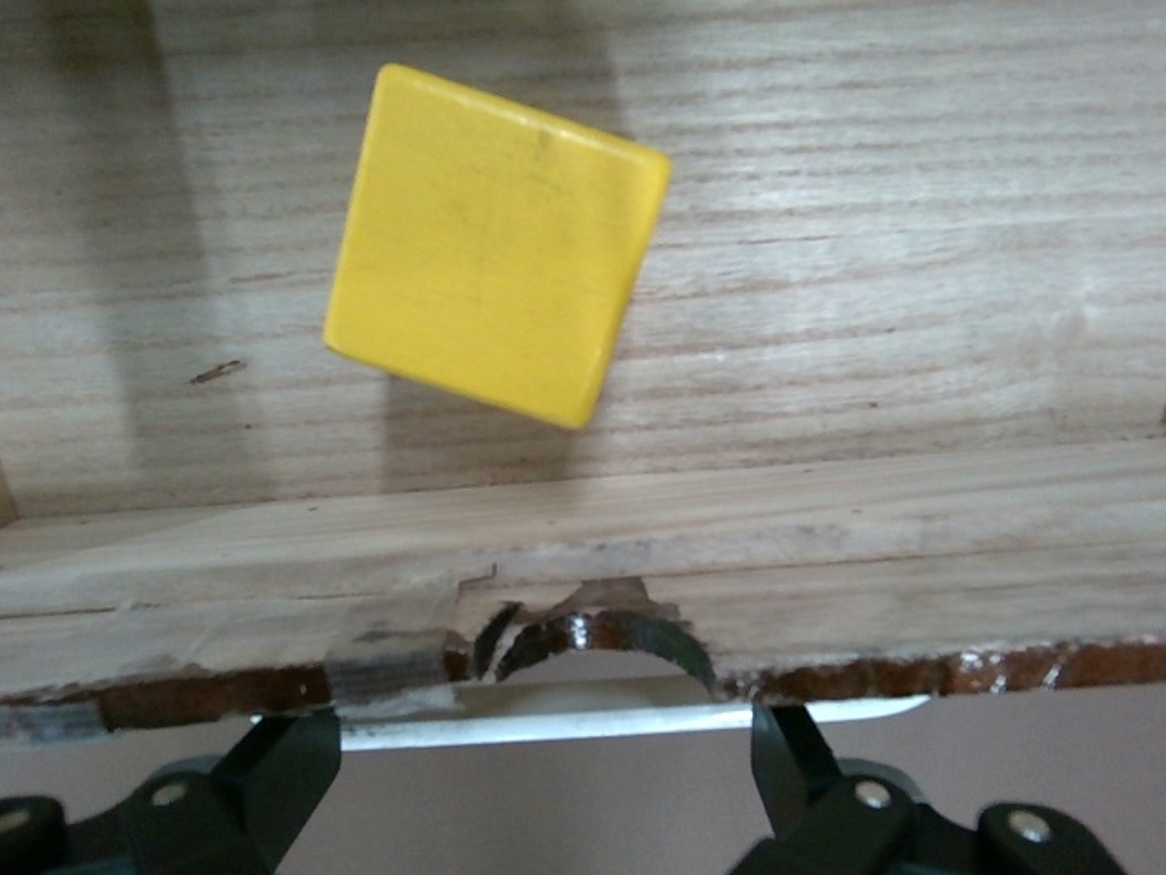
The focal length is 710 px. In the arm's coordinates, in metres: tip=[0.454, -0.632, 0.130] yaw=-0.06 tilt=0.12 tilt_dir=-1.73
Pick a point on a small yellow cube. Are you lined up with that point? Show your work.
Small yellow cube: at (500, 226)
Going straight down, the gripper lands at: (544, 712)
Offset right in the image: about -0.002 m
Offset up in the image: about 0.105 m
Image right, in the arm's axes = (cos(yaw), sin(yaw)) = (cos(-0.06), sin(-0.06)) = (0.998, -0.060)
Image up, in the arm's axes = (-sin(yaw), cos(yaw)) = (0.060, 0.998)
Move = offset right * image right + offset up * image up = -0.002 * (0.998, -0.060) + 0.105 * (0.060, 0.998) = (0.004, 0.105) m
New position = tip + move = (0.454, -0.632) + (0.004, 0.105) = (0.458, -0.527) m
Distance to move = sqrt(0.004^2 + 0.105^2) = 0.105 m
Lined up (within 0.02 m)? 0.105 >= 0.02, so no
